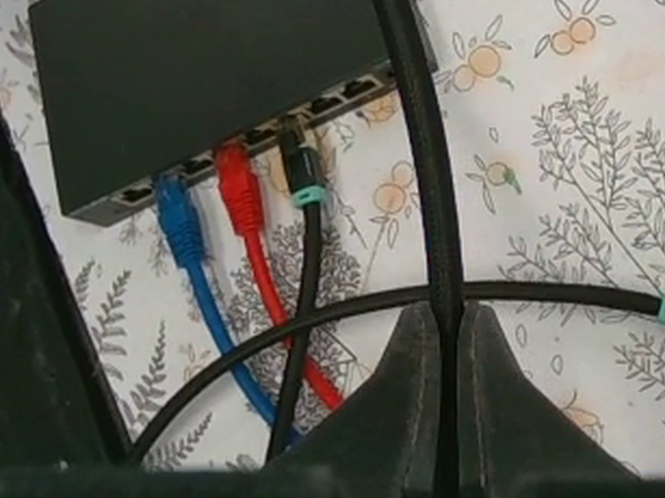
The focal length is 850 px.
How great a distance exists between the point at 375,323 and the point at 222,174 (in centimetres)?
8.2

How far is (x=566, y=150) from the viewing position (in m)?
0.28

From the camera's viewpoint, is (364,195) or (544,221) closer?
(544,221)

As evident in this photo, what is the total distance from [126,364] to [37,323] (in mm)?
52

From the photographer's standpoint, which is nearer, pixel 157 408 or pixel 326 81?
pixel 326 81

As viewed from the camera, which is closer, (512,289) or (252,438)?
(512,289)

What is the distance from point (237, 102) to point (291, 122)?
2.1cm

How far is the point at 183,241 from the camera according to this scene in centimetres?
33.5

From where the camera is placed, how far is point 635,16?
27.9 cm

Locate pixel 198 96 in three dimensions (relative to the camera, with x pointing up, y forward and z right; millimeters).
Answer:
(58, 332, -50)

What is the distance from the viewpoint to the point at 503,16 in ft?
0.99

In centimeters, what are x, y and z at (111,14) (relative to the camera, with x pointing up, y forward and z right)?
(9.6, 35.9, -8.9)

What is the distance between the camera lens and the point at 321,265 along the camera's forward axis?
322mm

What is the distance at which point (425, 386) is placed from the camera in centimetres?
10.4

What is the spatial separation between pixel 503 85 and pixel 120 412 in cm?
19.9

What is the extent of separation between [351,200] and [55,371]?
0.15 metres

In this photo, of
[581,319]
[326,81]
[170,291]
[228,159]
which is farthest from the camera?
[170,291]

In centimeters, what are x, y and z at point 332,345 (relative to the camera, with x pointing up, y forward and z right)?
(-3.5, 31.5, 0.1)

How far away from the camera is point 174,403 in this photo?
32.9 cm

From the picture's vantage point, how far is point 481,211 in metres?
0.29

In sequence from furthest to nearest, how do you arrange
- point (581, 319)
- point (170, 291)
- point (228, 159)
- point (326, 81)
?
point (170, 291)
point (228, 159)
point (326, 81)
point (581, 319)

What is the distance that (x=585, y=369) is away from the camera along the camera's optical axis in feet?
0.88

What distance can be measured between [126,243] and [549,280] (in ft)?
0.59
